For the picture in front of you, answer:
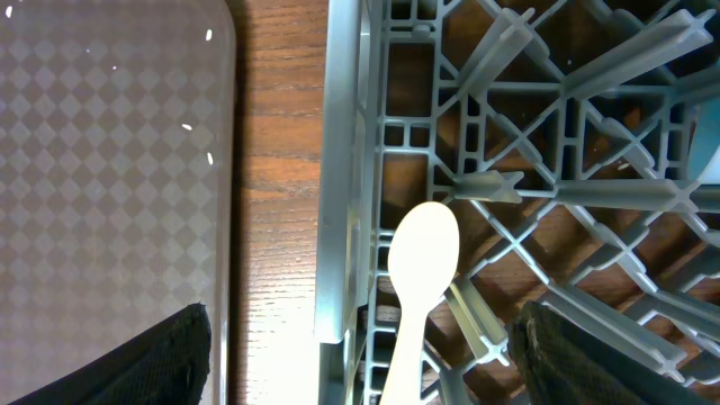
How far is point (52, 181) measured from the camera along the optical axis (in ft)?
0.763

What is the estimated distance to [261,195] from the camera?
22.3 centimetres

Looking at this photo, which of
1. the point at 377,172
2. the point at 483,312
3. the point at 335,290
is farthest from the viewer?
the point at 377,172

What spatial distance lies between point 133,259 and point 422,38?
218 millimetres

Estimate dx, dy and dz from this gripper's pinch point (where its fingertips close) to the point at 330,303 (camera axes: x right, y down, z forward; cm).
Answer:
(-0.8, -0.2, 2.2)

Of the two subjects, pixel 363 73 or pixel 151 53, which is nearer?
pixel 363 73

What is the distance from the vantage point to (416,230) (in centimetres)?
17.2

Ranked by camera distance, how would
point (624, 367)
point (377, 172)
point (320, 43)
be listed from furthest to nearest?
point (320, 43)
point (377, 172)
point (624, 367)

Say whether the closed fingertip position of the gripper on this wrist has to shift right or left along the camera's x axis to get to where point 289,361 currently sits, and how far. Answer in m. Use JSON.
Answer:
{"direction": "left", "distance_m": 0.041}

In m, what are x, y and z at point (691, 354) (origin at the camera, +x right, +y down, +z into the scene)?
(0.181, 0.083, 0.196)

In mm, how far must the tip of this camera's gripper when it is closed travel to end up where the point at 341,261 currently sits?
27

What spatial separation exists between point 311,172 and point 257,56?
7.7 centimetres

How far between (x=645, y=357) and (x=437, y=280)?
81 mm

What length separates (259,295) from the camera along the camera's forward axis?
225 mm

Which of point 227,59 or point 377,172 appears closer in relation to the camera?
point 377,172

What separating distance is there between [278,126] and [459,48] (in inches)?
4.49

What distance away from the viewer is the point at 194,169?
0.223 metres

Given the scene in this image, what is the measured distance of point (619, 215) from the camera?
0.192 metres

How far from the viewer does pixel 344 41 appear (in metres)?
0.113

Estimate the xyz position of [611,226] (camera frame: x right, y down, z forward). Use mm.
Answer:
(136, 14, 193)

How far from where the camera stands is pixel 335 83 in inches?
4.49

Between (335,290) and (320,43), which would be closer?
(335,290)

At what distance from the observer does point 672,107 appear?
179 millimetres

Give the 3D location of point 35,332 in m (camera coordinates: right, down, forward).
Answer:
(-0.211, 0.086, 0.237)

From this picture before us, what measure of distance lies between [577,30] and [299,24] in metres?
0.157

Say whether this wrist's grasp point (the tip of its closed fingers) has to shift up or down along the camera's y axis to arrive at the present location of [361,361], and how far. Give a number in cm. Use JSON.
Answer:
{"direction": "down", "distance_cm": 5.5}

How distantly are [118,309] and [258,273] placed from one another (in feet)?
0.312
